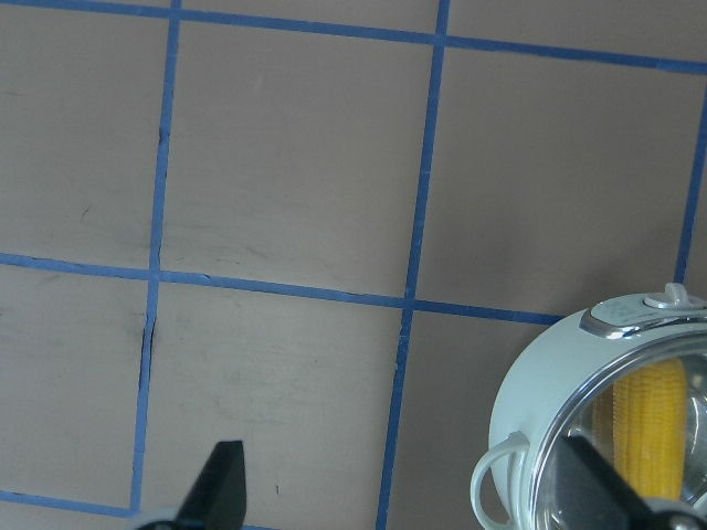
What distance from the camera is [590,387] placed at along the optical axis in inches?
13.49

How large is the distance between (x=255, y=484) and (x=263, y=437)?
47mm

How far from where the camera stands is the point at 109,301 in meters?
0.48

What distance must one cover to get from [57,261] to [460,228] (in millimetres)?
378

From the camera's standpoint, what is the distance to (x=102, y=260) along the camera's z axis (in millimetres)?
480

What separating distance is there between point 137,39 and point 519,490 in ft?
1.61

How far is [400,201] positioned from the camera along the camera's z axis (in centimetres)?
46.7

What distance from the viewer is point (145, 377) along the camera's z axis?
48.7cm

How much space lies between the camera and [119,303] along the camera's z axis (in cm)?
48.3

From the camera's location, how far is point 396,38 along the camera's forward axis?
45.6 centimetres

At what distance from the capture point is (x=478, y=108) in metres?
0.46

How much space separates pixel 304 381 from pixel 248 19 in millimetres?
335

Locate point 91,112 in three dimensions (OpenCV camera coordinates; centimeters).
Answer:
(-24.6, -14.0, 47.0)

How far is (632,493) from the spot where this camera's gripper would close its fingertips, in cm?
6.9

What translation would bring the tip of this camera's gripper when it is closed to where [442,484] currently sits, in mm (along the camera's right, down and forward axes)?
(68, 151, 324)

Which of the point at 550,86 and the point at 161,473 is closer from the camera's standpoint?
the point at 550,86

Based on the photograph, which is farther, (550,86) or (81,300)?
(81,300)

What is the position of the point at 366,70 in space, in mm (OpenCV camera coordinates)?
(7, -174, 458)

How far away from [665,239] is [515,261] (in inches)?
5.35

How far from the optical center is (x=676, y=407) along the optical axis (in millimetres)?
378

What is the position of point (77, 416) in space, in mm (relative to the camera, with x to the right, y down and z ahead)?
(-271, 148, 493)

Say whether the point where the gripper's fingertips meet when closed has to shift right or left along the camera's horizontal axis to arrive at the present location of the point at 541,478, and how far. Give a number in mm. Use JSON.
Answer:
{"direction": "right", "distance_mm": 112}

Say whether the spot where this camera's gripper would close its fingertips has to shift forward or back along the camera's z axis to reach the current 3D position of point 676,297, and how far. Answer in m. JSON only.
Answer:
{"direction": "forward", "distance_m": 0.214}

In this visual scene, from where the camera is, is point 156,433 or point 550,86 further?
point 156,433

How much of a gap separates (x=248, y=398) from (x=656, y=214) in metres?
0.41
